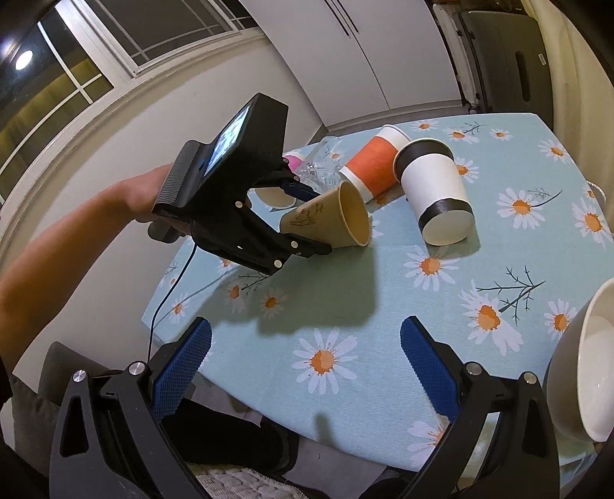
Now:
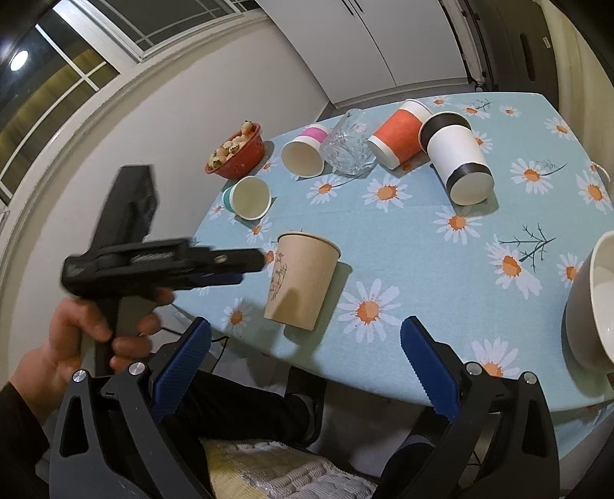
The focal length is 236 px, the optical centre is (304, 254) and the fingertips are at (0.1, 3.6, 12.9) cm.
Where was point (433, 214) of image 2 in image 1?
[403, 256]
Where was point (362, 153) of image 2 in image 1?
[333, 185]
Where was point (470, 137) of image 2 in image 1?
[450, 167]
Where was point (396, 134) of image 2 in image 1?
[370, 165]
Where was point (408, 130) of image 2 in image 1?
[383, 160]
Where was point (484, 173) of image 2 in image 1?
[462, 210]
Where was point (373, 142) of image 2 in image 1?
[344, 174]
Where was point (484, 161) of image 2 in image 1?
[464, 196]
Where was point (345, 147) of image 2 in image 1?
[314, 179]
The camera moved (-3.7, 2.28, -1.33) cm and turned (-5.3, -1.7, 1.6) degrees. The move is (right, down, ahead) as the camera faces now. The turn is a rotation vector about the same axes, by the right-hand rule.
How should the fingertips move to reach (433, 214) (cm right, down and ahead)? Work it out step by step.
Match in image 1: (403, 256)
Lens distortion: too large to triangulate
Estimated depth ≈ 23.2 cm
Right of the camera ≈ 14.4 cm
Down from the camera ≈ -4.5 cm
From the fingertips = (right, down, depth) - fingertips = (14.4, -4.5, 23.2) - (0.1, 3.6, 12.9) = (14.3, -8.1, 10.3) cm
Between the fingers? no
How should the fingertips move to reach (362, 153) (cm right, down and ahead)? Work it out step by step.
Match in image 1: (333, 185)
Lens distortion: too large to triangulate
Estimated depth ≈ 30.9 cm
Right of the camera ≈ 8.4 cm
Down from the camera ≈ -14.6 cm
From the fingertips = (right, down, depth) - fingertips = (8.4, -14.6, 30.9) - (0.1, 3.6, 12.9) = (8.3, -18.2, 18.0) cm
Between the fingers? no
